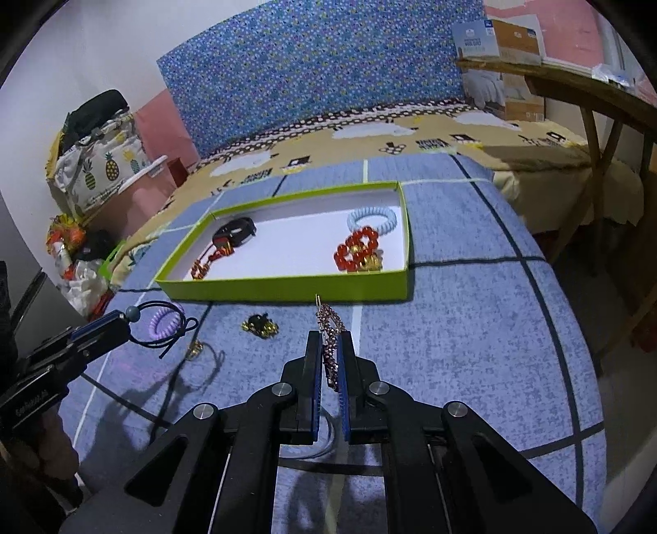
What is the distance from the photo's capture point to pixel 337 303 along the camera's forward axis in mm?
209

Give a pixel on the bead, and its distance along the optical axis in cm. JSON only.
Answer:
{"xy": [134, 313], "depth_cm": 14.5}

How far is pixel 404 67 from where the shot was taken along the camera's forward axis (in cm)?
97.4

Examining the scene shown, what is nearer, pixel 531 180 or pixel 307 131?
pixel 531 180

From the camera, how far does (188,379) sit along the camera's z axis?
0.18m

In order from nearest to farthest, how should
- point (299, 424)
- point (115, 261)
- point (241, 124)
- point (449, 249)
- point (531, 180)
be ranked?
point (299, 424), point (449, 249), point (531, 180), point (115, 261), point (241, 124)

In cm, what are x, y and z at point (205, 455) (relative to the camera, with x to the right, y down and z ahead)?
(-3.2, 4.8, 4.9)

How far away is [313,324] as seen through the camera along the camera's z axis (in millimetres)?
199

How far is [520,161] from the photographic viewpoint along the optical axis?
17.09 inches

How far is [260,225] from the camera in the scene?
343mm

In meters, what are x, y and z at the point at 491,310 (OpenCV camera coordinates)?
(0.126, 0.027, 0.162)

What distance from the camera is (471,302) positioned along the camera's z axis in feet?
0.57

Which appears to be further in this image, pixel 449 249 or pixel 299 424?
pixel 449 249

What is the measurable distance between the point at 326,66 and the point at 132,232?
4.319ft

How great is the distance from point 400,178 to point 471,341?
0.889ft

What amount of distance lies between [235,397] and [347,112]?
1435mm

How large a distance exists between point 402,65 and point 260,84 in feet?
2.59

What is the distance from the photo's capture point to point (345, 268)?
0.753ft

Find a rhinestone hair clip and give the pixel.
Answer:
[329, 349]

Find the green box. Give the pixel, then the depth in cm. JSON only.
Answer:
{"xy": [288, 288], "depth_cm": 20.7}
